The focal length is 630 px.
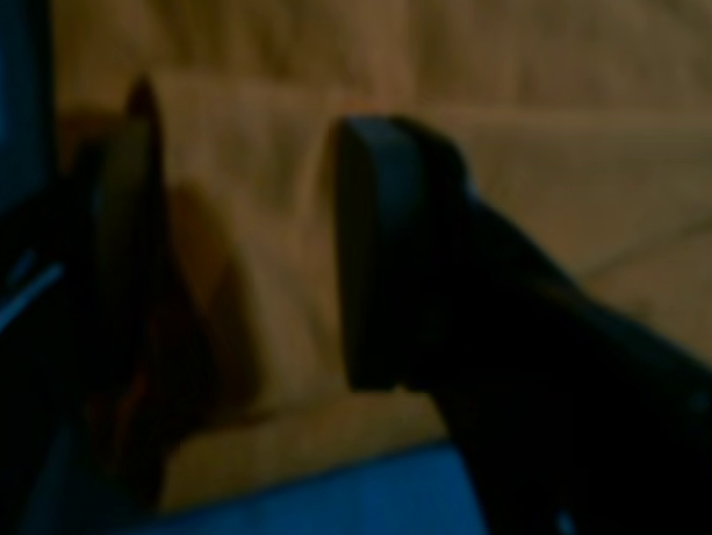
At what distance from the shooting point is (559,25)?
0.199 metres

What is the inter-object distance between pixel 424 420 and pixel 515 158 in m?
0.073

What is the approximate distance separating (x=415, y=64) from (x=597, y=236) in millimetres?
72

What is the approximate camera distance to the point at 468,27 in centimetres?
18.1

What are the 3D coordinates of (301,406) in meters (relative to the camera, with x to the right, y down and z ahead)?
(-0.013, 0.031, 0.145)

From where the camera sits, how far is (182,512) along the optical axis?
0.459 feet

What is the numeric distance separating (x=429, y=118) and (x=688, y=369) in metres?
0.114

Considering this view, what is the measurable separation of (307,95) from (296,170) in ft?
0.060

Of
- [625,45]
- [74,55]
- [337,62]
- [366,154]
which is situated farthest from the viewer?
[625,45]

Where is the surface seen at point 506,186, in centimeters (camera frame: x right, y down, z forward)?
(3.9, -2.2, 17.5)

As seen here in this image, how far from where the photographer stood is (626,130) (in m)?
0.196

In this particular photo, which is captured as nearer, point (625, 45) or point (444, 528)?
point (444, 528)

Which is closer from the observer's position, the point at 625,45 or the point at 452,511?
the point at 452,511

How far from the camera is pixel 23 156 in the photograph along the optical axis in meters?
0.125

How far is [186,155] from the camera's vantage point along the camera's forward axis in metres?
0.127

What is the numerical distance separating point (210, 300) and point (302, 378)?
2.7 centimetres

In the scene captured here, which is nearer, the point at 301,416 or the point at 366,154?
the point at 366,154

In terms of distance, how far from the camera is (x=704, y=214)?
0.213 meters

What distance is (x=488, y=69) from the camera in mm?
184

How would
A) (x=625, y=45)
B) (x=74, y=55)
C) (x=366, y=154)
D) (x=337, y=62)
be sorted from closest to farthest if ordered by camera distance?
(x=366, y=154) < (x=74, y=55) < (x=337, y=62) < (x=625, y=45)

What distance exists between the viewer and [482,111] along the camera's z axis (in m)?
0.176

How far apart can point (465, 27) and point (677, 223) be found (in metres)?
0.090

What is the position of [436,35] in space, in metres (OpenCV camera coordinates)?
(0.022, -0.064, 0.176)
